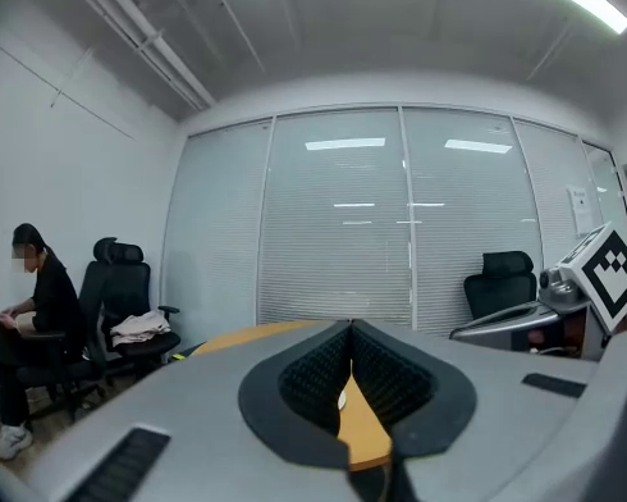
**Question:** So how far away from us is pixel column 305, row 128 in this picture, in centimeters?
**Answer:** 138 centimeters

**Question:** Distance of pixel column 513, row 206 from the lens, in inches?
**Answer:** 35 inches

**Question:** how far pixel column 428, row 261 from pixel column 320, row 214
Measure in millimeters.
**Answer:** 770 millimeters

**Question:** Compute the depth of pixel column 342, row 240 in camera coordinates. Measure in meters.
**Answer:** 1.24 meters

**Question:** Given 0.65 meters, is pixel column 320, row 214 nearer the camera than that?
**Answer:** no

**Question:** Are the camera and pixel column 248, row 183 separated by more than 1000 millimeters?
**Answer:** yes

